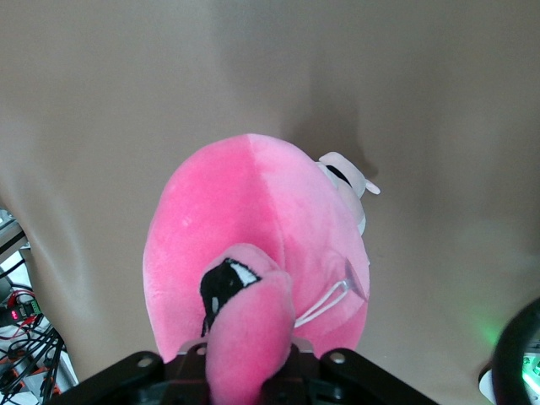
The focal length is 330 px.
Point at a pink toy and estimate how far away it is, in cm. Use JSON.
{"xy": [256, 259], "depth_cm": 12.8}
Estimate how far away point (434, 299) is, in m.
0.654
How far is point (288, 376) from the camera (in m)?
0.096
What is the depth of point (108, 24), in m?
0.444
